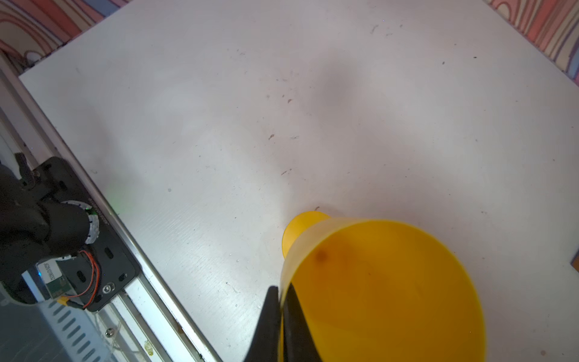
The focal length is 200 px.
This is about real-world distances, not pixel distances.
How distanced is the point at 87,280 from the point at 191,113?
249 millimetres

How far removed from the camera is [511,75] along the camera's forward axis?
0.35 meters

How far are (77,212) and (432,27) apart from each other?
612mm

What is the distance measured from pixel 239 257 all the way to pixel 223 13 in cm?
37.7

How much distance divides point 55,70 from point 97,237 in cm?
26.1

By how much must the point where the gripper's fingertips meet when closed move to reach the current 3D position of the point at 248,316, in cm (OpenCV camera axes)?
(-3.8, 11.8, 17.3)

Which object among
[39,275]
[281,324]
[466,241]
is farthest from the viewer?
[466,241]

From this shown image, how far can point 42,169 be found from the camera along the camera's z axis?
27.9cm

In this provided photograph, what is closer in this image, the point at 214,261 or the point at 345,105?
the point at 214,261

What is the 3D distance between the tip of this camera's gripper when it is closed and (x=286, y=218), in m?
0.20

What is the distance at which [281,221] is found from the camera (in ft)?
0.95

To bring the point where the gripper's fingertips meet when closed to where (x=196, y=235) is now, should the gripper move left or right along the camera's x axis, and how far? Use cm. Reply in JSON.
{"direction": "left", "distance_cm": 11.2}

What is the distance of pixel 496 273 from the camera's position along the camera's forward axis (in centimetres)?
29.2

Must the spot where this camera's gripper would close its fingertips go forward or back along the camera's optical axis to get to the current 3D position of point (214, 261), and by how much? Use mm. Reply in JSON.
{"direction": "forward", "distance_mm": 183}

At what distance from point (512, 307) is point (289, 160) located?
368 millimetres

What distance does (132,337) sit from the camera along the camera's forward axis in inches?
10.10

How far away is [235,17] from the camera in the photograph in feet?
1.14

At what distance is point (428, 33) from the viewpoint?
0.36 meters

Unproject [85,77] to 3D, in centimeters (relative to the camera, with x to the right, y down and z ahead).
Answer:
(-30.0, -15.2, 31.7)

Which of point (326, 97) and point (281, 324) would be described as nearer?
point (281, 324)

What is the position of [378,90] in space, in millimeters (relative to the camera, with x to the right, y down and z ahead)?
(168, -140, 335)

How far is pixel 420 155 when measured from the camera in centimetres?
31.8

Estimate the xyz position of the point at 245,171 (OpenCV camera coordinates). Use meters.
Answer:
(-0.048, -0.012, 0.301)

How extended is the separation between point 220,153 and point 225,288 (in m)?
0.18

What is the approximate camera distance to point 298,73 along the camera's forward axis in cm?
33.4

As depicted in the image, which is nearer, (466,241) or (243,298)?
(243,298)

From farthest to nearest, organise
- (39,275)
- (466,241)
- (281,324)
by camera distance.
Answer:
(466,241) → (39,275) → (281,324)
